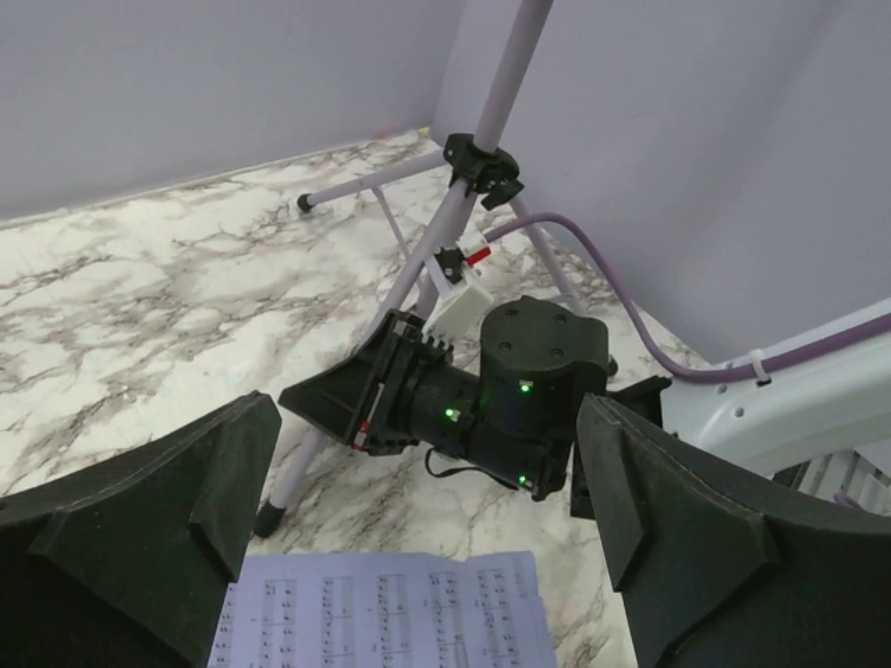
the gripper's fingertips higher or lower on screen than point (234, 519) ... higher
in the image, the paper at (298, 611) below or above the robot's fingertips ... below
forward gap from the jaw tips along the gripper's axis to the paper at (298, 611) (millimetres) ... 20
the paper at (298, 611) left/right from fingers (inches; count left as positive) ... 4
